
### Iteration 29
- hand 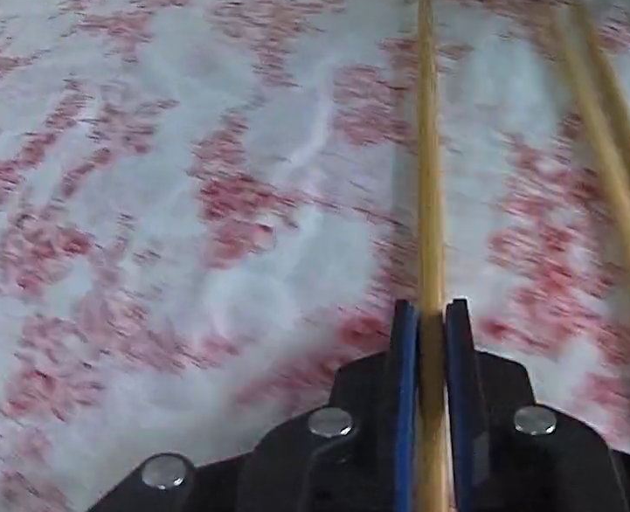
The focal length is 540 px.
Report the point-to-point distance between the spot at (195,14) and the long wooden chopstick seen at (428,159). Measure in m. around 0.135 meters

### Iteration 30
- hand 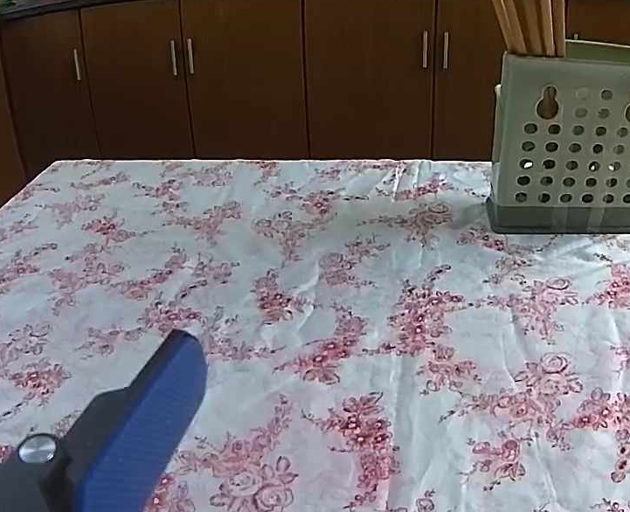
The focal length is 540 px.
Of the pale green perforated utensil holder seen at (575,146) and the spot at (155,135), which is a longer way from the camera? the spot at (155,135)
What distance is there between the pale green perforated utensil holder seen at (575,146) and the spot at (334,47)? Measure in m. around 1.236 meters
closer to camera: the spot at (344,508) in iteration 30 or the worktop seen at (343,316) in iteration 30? the spot at (344,508) in iteration 30
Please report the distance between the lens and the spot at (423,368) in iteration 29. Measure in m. around 0.122 meters
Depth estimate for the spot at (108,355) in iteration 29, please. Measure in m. around 0.142 meters
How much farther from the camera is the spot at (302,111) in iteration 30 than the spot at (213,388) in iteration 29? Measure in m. 1.458 meters
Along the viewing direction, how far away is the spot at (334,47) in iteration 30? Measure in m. around 1.470 meters
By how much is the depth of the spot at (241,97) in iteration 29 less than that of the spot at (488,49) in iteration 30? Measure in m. 1.214 meters
